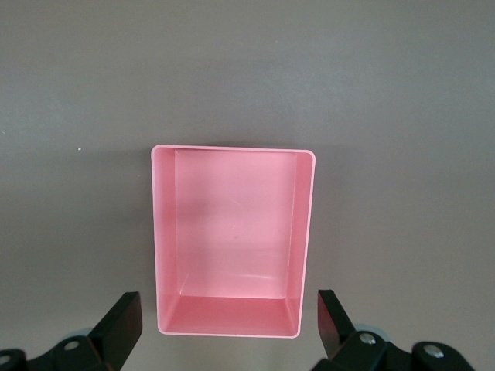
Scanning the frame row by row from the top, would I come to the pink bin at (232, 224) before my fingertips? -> Yes.
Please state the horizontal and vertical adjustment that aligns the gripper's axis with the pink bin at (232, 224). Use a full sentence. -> To center the pink bin at (232, 224) on the tool axis, the gripper moves 17 millimetres to the left and 58 millimetres down.
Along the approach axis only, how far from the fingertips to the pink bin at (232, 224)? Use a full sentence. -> The fingertips would draw even with the pink bin after a forward move of 398 millimetres.
